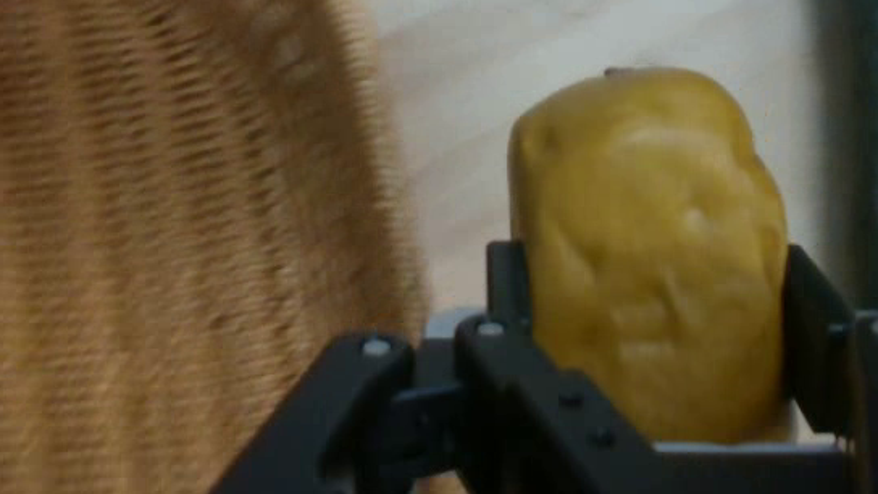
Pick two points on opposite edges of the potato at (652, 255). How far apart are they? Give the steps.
Physical size ≈ 4.2 cm
Edges: (526, 255), (786, 255)
Size in the image = 786 - 526 = 260 px
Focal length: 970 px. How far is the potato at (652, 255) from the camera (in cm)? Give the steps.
Distance from the camera = focal length · physical size / size in the image = 970 · 4.2 / 260 = 15.7 cm
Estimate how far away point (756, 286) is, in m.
0.155
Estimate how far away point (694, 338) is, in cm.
15.2
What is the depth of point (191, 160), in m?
0.333
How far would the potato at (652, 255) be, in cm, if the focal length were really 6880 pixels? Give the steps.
Distance from the camera = focal length · physical size / size in the image = 6880 · 4.2 / 260 = 111.1 cm
